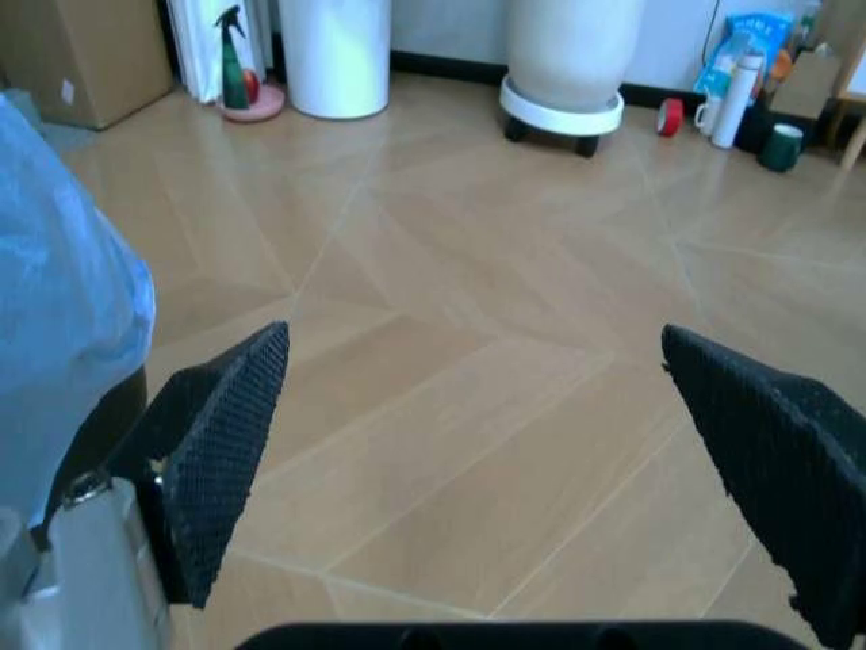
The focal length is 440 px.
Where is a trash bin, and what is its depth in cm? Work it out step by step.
Pixel: (334, 39)
Edge pixels: (286, 59), (389, 59)
Span in pixels = 389 - 286 = 103 px
Actual span ~ 33.0 cm
Depth = focal length * actual span / span in pixels = 440 * 33.0 / 103 = 141.0 cm
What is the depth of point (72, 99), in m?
1.222
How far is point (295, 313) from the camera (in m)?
0.815
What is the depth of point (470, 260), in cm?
96.4
